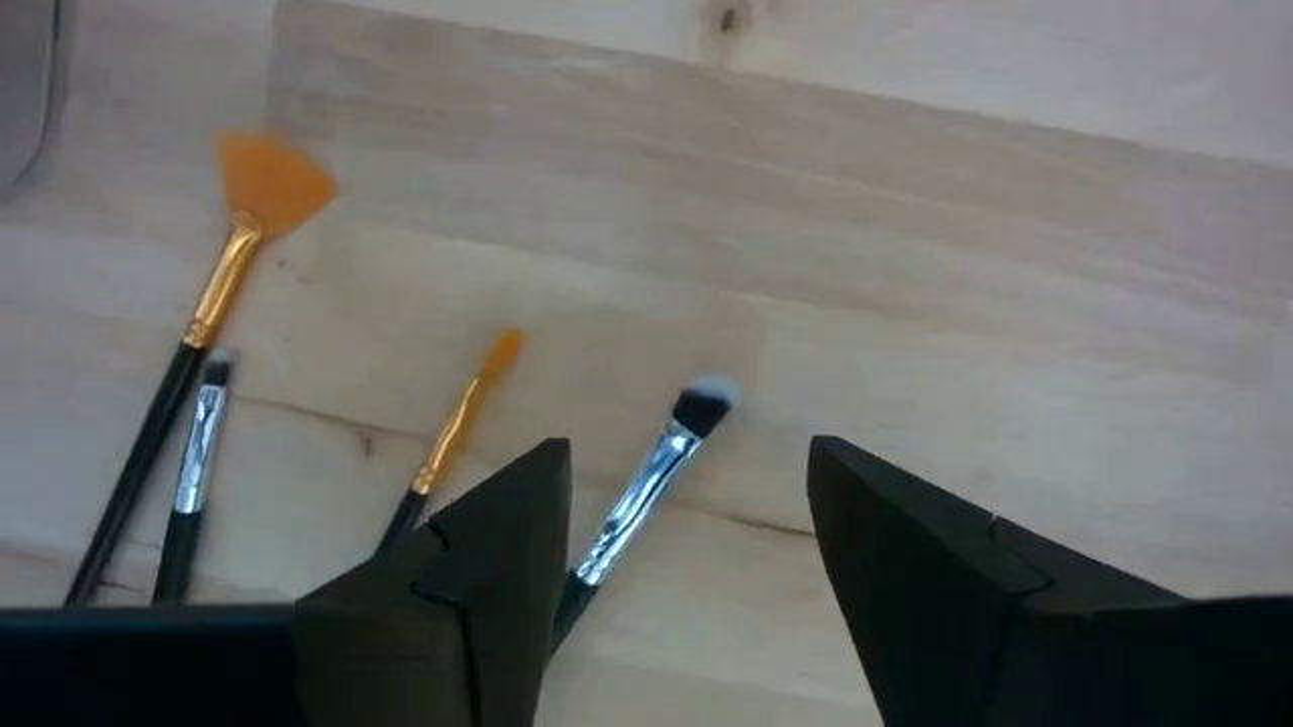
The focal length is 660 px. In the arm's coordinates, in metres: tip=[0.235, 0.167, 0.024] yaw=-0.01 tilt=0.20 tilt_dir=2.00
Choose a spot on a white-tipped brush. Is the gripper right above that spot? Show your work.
White-tipped brush: at (657, 475)
Where the gripper would land: (705, 415)
Gap right in the picture ≈ -0.010 m
Gap up in the picture ≈ -0.013 m
Picture right, in the arm's axes = (cos(yaw), sin(yaw)) = (cos(-0.01), sin(-0.01)) = (1.000, -0.010)
Picture up, in the arm's axes = (-sin(yaw), cos(yaw)) = (0.010, 1.000)
Move = gap right · picture right + gap up · picture up = -0.010 · (1.000, -0.010) + (-0.013) · (0.010, 1.000) = (-0.010, -0.013) m
Target = tip + move = (0.235, 0.167) + (-0.010, -0.013) = (0.225, 0.154) m
Length of the move = √((-0.010)² + (-0.013)²) = 0.016 m
Lined up (within 0.02 m)? 0.016 < 0.02, so yes
